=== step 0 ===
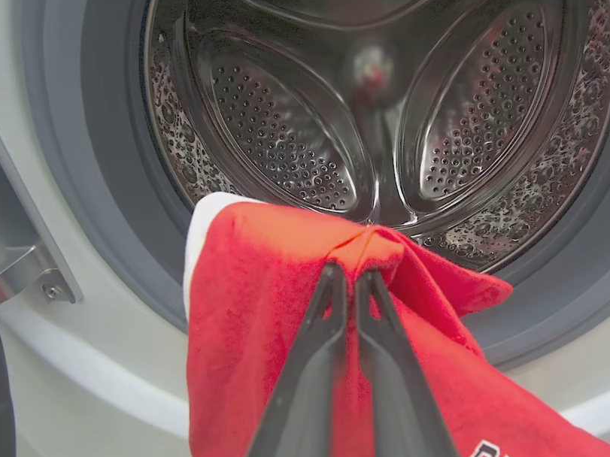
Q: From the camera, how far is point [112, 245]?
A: 22.8 cm
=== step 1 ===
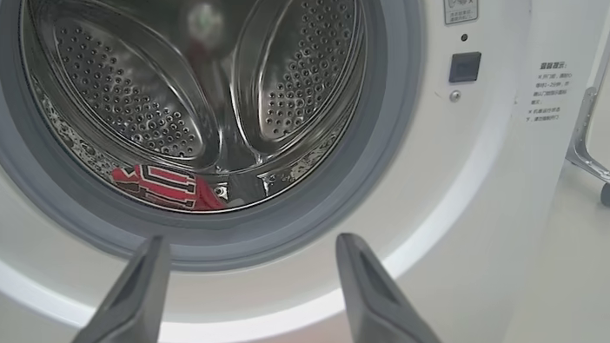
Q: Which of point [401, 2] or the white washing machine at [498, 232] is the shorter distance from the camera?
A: Point [401, 2]
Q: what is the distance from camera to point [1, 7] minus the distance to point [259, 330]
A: -14.2 cm
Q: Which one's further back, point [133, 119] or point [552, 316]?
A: Point [552, 316]
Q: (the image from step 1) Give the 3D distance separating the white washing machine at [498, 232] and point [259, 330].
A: 24.3 cm
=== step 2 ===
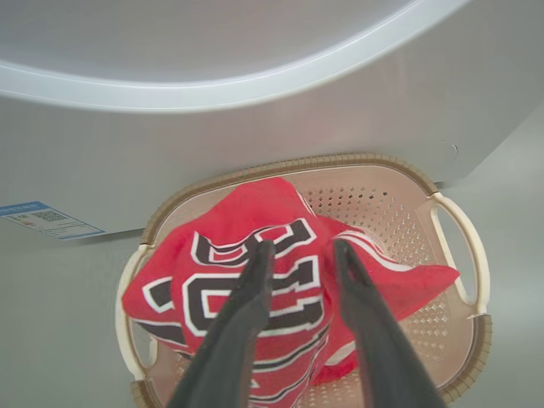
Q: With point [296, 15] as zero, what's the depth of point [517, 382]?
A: 15.3 cm
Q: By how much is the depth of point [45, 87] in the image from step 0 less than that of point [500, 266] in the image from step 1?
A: 24.6 cm
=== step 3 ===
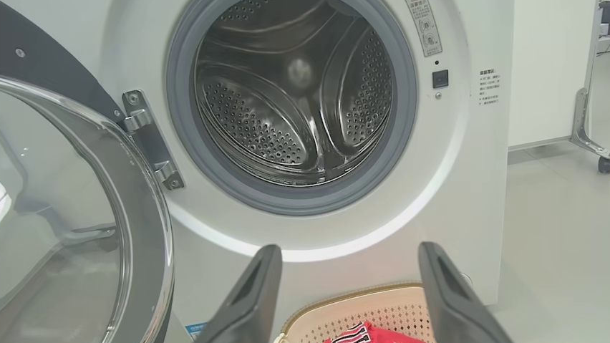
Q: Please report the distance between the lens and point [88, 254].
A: 35.8 cm
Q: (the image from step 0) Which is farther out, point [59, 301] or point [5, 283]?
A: Point [59, 301]
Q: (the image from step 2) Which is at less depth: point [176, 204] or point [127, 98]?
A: Point [127, 98]
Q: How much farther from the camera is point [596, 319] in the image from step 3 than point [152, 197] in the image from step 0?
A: 38.6 cm
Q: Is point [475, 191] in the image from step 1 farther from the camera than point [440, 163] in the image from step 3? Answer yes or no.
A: No
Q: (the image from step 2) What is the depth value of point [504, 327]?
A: 35.2 cm
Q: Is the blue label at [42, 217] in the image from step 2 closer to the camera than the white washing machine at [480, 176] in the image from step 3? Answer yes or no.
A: Yes
